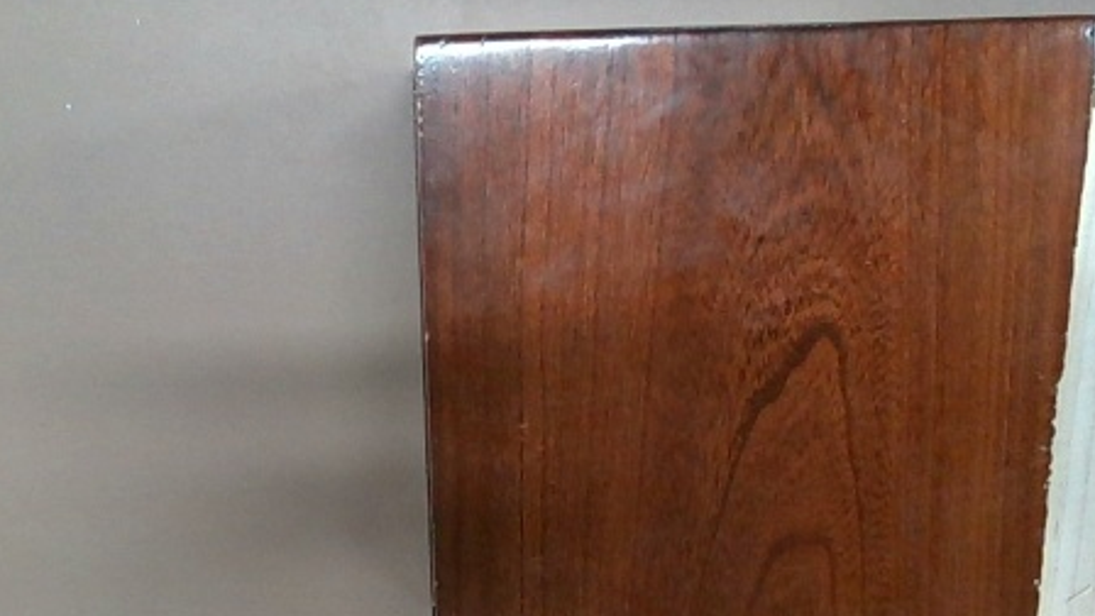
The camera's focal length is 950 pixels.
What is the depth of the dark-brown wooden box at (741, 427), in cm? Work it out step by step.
Real size ≈ 25.2 cm
Edges: (429, 438), (1052, 417)
Size in the image = √((1052 - 429)² + (438 - 417)²) = 623 px
Distance = focal length × real size / size in the image = 950 × 25.2 / 623 = 38.4 cm
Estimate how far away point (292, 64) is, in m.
0.55
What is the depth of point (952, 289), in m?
0.37
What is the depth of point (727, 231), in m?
0.36
